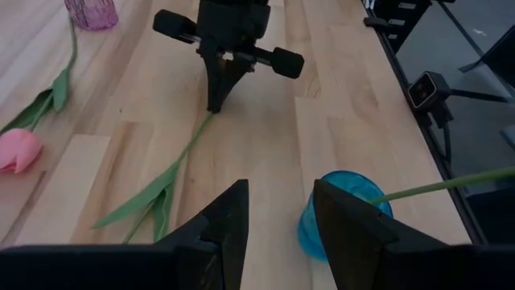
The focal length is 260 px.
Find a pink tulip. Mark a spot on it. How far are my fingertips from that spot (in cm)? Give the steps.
Where the fingertips would meet: at (283, 193), depth ≈ 11.0 cm
Pink tulip: at (20, 143), depth ≈ 26.9 cm
Forward = object depth - fingertip depth = 26.9 - 11.0 = 15.9 cm
Right of the fingertips ≈ -25.9 cm
Down from the fingertips ≈ -2.3 cm
Distance = sqrt(forward^2 + right^2 + down^2) = sqrt(15.9^2 + (-25.9)^2 + (-2.3)^2) = 30.5 cm
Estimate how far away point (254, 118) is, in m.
0.363
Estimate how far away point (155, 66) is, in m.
0.392
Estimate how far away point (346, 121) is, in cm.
38.6
